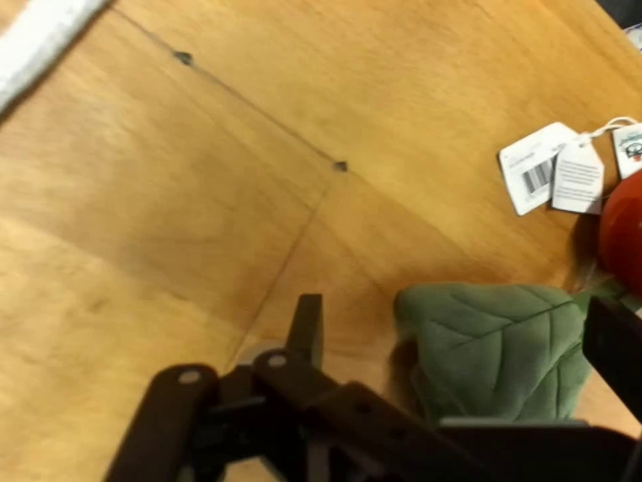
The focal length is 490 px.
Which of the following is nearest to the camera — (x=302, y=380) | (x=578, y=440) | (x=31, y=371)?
(x=578, y=440)

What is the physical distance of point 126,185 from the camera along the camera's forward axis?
172 mm

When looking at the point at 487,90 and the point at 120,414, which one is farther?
the point at 487,90

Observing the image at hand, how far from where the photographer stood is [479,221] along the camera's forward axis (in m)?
0.217

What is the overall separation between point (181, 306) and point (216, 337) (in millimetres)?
17

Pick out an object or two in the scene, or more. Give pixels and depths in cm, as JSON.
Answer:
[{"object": "bench", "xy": [401, 80], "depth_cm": 20.0}]

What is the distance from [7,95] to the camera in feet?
0.516

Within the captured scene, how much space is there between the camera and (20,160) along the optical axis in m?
0.163

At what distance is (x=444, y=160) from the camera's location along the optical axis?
20.9 cm

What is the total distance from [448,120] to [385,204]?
0.047 metres

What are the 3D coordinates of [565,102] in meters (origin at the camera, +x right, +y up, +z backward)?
(0.117, 0.066, -0.226)

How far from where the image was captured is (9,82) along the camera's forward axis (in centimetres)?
15.6

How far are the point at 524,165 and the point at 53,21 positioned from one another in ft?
0.621

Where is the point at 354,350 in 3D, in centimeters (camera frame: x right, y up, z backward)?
(1.4, -4.5, -20.3)

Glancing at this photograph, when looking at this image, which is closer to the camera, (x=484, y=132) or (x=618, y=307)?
(x=618, y=307)

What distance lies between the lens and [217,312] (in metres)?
0.185

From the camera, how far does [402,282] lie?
0.207 metres

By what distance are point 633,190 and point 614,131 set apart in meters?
0.045
